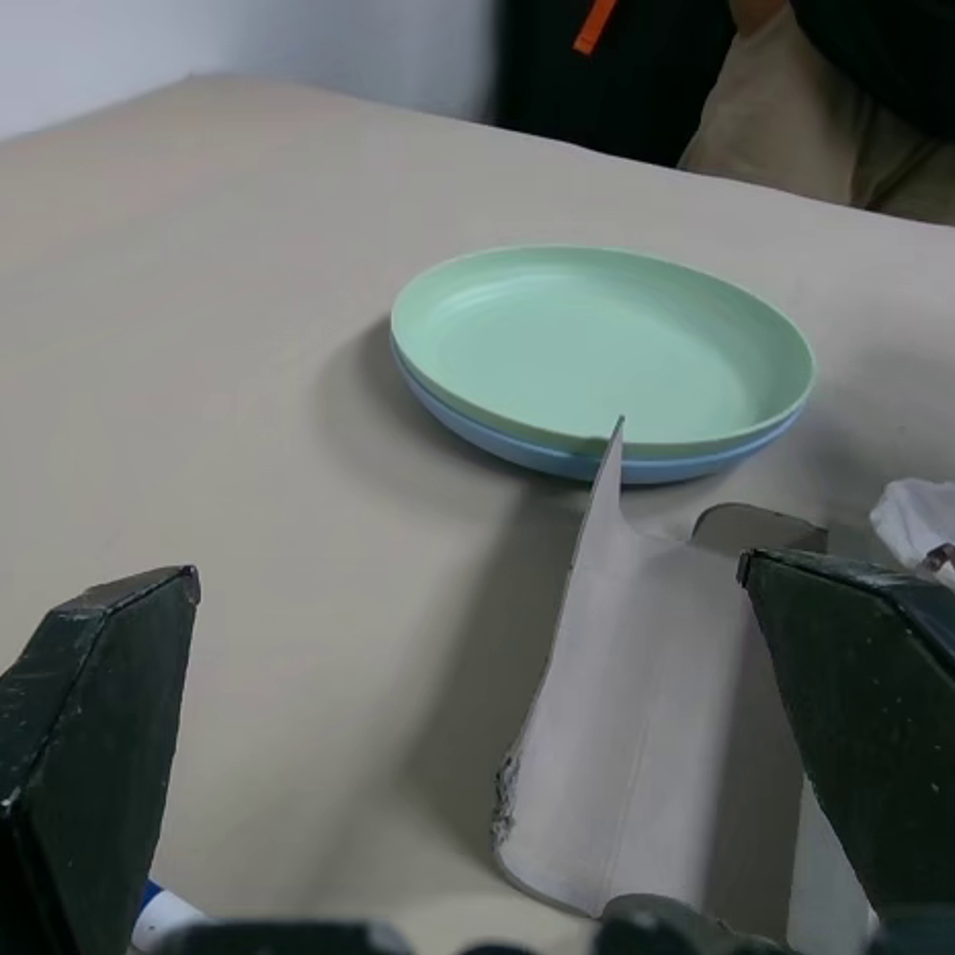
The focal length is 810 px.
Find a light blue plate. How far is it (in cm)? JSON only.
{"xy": [546, 460], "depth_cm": 31.3}
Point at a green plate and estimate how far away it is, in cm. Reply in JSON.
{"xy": [546, 343], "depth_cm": 39.6}
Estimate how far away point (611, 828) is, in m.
0.21
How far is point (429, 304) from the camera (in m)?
0.40
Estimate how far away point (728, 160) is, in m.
0.91
